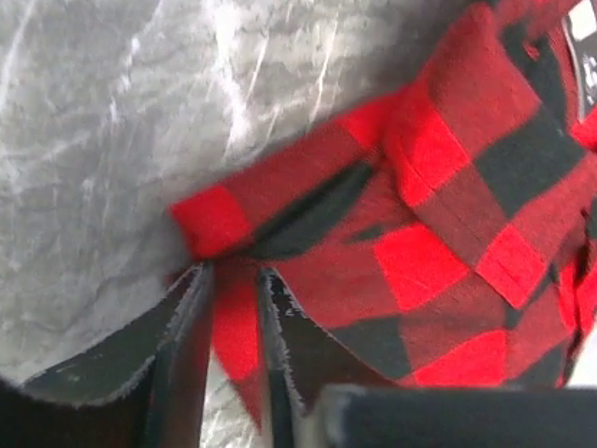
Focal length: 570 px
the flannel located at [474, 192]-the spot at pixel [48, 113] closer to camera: The spot at pixel [48, 113].
